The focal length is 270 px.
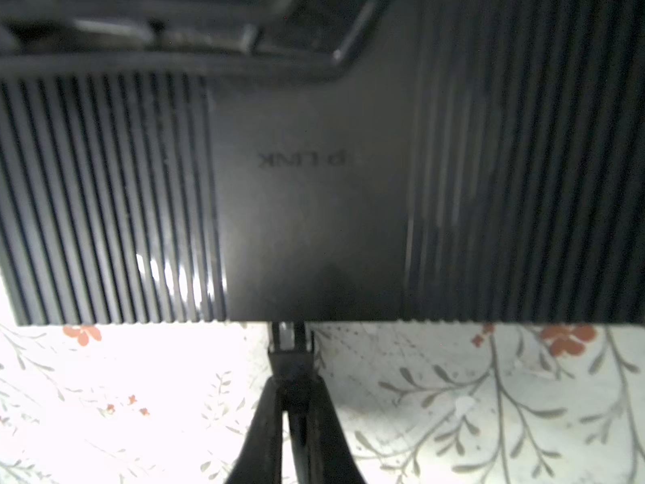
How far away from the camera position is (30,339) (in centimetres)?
8.8

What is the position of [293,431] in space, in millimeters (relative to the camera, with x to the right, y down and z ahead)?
(-9, 52, 80)

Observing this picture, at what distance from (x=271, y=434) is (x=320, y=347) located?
0.033 m

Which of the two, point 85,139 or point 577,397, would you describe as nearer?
point 85,139

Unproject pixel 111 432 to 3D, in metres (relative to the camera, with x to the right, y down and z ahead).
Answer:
(-0.083, 0.070, 0.100)

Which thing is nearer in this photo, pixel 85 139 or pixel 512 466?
pixel 85 139

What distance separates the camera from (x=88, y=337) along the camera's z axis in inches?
3.51

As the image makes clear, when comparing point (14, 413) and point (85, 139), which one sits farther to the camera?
point (14, 413)

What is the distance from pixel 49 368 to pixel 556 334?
17.6 centimetres

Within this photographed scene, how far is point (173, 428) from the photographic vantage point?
10.0 cm

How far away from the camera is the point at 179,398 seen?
0.097 metres

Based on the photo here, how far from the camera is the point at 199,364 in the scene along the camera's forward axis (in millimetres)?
93

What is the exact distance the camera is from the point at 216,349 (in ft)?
0.302

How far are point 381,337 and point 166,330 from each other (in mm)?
73

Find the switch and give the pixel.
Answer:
(313, 210)

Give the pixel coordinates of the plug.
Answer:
(287, 337)

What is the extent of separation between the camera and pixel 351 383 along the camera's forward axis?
0.097m

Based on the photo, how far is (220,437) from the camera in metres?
0.102

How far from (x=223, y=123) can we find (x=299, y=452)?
87mm
